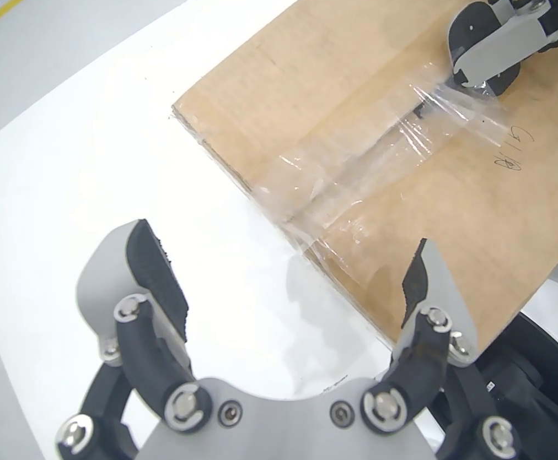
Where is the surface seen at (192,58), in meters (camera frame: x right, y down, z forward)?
(-0.131, -0.257, 0.389)

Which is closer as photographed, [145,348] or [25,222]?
[145,348]

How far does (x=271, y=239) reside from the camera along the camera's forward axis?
1.070 feet

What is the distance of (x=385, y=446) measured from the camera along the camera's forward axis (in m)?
0.055

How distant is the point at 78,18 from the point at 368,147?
0.607 metres

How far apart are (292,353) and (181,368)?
0.255m

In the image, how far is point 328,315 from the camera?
0.995 ft

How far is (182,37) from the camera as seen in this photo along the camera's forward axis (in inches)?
15.62

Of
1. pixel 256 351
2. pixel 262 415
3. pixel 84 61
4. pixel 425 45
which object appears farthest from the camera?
pixel 84 61

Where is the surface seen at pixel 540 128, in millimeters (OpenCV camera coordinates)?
(172, -67, 156)

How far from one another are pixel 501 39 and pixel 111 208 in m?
0.427

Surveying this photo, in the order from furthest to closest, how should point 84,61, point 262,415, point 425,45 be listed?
1. point 84,61
2. point 425,45
3. point 262,415

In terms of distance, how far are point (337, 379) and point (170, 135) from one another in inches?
14.97

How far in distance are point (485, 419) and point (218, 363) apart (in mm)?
295

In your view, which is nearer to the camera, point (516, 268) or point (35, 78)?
point (516, 268)

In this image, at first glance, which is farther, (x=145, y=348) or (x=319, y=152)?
(x=319, y=152)

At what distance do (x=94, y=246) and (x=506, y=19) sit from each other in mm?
470

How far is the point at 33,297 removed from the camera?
13.78 inches

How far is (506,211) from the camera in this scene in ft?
0.499

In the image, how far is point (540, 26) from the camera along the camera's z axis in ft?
0.395

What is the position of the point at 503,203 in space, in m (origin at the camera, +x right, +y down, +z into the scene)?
(0.139, -0.016, 0.153)

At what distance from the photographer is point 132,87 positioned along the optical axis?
0.392 meters

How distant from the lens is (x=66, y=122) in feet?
1.295
